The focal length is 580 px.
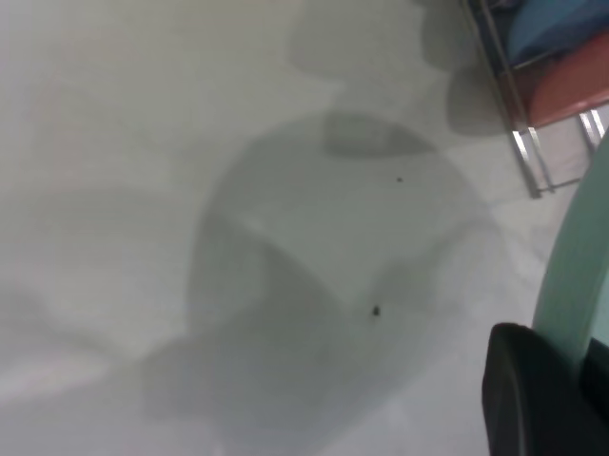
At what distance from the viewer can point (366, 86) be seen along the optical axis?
272 millimetres

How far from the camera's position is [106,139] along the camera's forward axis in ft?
0.637

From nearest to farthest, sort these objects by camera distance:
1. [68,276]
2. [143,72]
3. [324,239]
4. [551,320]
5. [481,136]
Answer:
[551,320]
[68,276]
[143,72]
[324,239]
[481,136]

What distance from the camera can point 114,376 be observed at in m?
0.182

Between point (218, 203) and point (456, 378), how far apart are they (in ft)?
0.463

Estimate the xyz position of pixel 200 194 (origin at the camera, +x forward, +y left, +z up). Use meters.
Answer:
(0.211, 0.040, 0.015)

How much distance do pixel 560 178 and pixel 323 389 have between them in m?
0.220

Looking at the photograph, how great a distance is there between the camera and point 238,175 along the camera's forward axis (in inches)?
8.74

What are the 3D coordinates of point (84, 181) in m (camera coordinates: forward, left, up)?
(0.187, 0.072, 0.017)

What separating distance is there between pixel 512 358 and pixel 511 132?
0.821 feet

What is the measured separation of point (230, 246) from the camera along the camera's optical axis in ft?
0.704

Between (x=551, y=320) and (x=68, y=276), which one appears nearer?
(x=551, y=320)

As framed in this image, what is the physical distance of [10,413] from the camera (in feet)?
0.538

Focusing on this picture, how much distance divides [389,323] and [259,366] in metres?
0.068

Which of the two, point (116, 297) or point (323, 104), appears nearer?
point (116, 297)

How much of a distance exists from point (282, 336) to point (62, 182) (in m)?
0.094

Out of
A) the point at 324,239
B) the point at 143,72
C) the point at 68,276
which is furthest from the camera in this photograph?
the point at 324,239

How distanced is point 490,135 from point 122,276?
0.716 ft

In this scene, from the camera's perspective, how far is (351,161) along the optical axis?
0.847 feet

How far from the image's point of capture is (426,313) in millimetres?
269

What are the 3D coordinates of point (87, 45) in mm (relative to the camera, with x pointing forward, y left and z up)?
(197, 75, 64)

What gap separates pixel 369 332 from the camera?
24.7 centimetres

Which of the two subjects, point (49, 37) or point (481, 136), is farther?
point (481, 136)
